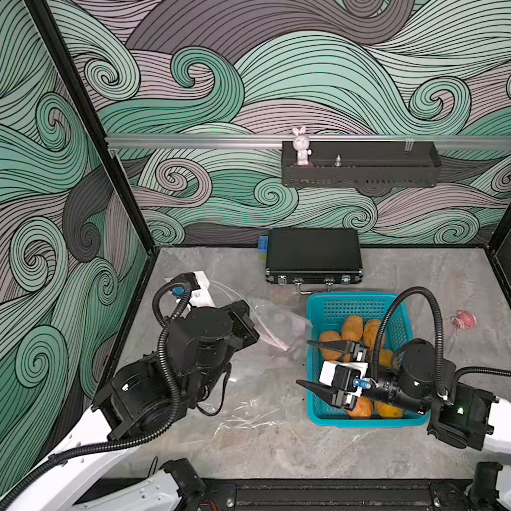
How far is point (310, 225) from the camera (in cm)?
122.2
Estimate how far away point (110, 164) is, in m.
1.006
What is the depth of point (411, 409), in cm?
54.1
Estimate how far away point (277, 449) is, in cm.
82.2
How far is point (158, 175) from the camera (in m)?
1.076
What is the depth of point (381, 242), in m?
1.274
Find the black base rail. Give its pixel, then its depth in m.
(257, 500), 0.760 m
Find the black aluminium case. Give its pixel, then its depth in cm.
(288, 249), 116.6 cm
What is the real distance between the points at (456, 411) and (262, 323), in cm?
32.5
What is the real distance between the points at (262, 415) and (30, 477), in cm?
52.4
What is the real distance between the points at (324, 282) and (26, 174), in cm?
75.7
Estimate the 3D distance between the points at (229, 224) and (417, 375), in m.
0.912
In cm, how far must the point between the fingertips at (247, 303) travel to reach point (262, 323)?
5.2
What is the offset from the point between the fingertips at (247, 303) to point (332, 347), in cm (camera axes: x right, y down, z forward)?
14.7, 6.4, -6.7
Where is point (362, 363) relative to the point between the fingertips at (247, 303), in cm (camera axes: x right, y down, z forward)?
19.2, 8.6, -8.5
